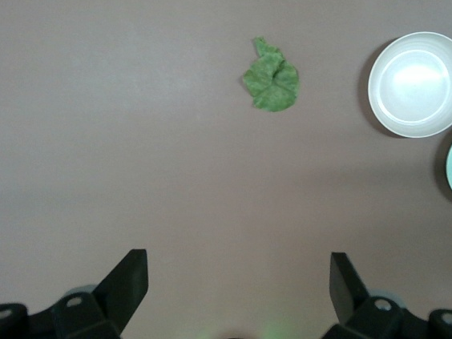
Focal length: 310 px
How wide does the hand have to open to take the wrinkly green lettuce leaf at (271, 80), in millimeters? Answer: Somewhere near 99 millimeters.
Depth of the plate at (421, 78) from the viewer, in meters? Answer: 0.596 meters from the camera.
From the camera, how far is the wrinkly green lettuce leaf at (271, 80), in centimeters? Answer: The depth is 59.5 centimeters.
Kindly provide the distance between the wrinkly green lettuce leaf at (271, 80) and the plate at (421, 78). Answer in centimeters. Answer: They're about 29.0 centimeters apart.
